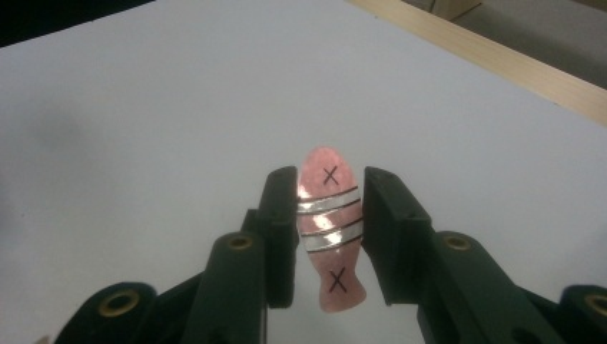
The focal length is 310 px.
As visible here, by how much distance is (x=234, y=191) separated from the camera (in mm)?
210

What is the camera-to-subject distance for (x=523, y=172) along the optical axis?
0.734ft

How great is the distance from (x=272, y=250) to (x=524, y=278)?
0.572 ft

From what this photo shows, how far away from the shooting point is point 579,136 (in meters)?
0.25

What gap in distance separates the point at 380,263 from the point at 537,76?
13.88 inches

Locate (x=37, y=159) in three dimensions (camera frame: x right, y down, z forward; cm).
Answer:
(-19.1, -0.9, 22.2)

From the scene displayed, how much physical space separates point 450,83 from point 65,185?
1.045 feet

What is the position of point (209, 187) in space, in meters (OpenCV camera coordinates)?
(-0.063, 0.010, 0.211)

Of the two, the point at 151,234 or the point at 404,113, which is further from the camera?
the point at 404,113

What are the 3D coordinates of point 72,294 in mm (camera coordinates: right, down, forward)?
(-126, 67, 168)

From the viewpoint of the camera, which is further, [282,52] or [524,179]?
[282,52]

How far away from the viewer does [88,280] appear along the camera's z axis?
0.17m

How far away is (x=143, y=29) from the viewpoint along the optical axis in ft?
1.09

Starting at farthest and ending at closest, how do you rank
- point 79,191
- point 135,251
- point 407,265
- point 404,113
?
point 404,113
point 79,191
point 135,251
point 407,265

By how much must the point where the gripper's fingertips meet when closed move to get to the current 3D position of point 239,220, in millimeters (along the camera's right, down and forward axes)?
(-49, 24, 84)

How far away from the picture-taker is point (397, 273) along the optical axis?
74mm

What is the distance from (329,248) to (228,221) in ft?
0.40

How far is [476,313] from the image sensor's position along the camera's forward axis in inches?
1.98

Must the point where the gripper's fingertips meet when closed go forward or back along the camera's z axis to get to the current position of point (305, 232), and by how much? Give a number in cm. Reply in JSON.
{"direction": "back", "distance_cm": 2.4}

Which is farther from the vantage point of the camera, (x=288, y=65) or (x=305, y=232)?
(x=288, y=65)

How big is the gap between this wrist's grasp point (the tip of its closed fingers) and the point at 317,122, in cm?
14.6

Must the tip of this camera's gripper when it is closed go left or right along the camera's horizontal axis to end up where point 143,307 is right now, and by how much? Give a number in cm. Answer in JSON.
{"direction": "left", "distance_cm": 3.8}

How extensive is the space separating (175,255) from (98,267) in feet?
0.14

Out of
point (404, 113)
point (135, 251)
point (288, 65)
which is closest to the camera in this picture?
point (135, 251)

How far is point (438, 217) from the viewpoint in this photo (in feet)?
0.66

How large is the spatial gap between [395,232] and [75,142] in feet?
0.83

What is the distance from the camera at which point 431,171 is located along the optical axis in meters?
0.22
